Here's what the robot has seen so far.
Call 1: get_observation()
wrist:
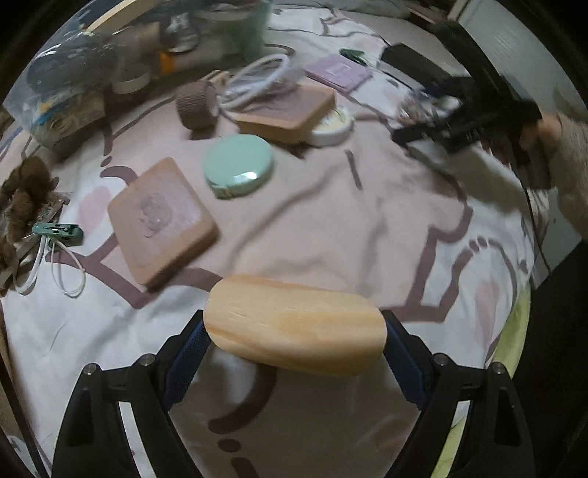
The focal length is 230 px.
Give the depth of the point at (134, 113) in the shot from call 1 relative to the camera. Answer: 0.169 m
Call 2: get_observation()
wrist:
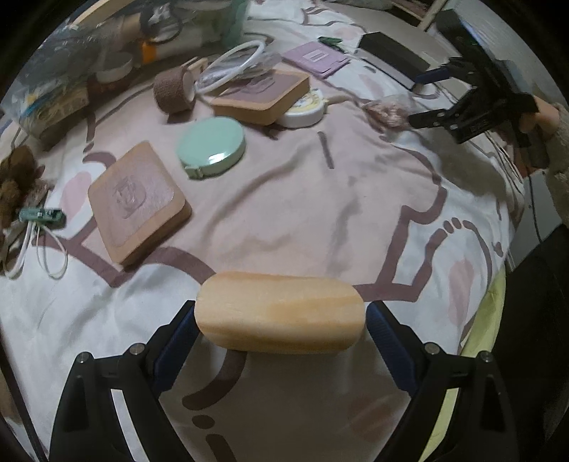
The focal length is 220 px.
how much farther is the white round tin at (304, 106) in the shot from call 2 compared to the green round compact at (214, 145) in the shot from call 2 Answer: 0.022 m
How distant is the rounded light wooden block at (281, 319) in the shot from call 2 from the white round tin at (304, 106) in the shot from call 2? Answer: 0.161 m
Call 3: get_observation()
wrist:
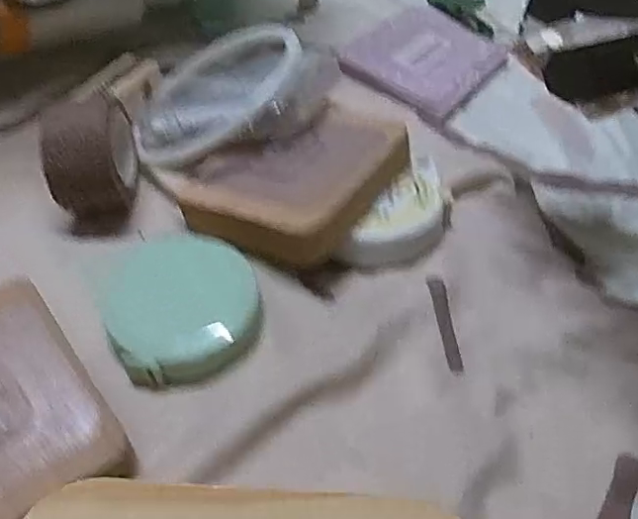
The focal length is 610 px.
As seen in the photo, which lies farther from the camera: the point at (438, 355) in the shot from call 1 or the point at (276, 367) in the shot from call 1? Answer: the point at (276, 367) in the shot from call 1
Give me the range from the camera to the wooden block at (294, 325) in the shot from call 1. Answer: 0.088 m
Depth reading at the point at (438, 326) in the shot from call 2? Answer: 0.122 m
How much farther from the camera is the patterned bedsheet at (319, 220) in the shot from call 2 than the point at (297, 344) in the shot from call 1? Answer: 0.053 m
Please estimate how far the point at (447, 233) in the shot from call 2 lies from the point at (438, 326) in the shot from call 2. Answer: 0.084 m
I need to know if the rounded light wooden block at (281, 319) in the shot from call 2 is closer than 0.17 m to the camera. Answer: yes
